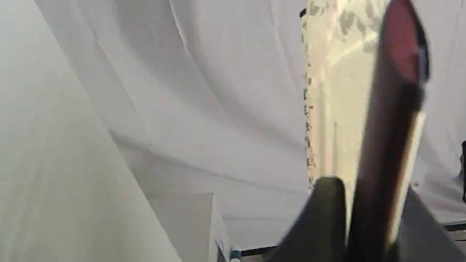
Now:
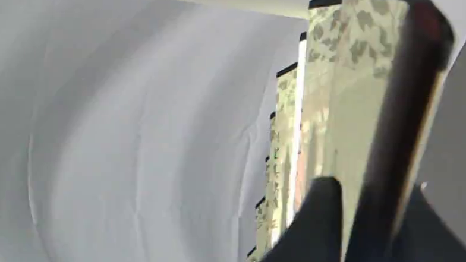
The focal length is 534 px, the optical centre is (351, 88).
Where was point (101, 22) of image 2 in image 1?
out of view
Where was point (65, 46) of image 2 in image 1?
out of view
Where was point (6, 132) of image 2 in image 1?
out of view
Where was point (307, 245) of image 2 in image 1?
on the gripper
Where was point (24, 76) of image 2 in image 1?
out of view
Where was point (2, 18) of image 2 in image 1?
out of view
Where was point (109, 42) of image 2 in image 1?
out of view
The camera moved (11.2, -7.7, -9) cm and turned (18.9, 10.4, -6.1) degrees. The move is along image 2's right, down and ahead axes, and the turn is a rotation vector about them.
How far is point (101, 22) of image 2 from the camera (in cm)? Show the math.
Match in image 1: out of view, so can't triangulate
Estimated depth: about 119.8 cm
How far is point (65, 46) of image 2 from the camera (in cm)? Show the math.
Match in image 1: out of view, so can't triangulate
Estimated depth: about 120.1 cm
